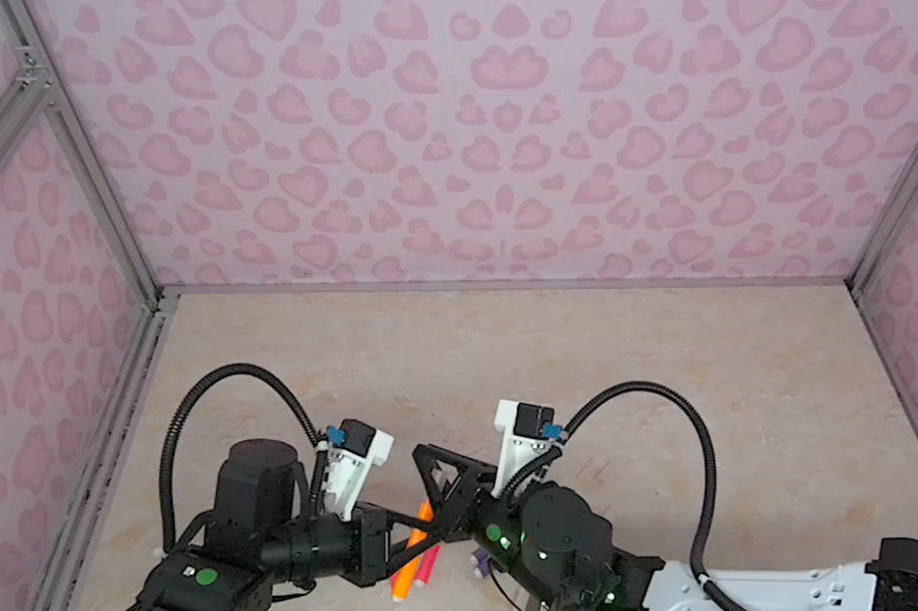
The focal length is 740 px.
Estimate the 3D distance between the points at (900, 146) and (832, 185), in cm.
9.9
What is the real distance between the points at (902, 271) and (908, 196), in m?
0.124
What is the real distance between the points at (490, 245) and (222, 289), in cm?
45.8
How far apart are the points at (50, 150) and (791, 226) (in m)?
1.093
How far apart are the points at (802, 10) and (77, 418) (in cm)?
111.7
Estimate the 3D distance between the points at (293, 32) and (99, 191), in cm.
38.6
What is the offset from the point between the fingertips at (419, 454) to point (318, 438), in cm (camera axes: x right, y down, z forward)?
-8.7, -2.5, -7.4
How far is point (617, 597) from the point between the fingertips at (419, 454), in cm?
24.1
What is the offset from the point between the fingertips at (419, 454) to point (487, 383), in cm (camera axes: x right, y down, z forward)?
8.0, -5.5, 36.0
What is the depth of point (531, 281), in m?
1.268
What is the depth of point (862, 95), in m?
1.012
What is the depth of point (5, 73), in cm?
90.8
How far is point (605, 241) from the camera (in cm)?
120.5
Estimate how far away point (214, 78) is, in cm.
98.8
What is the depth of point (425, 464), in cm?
75.4
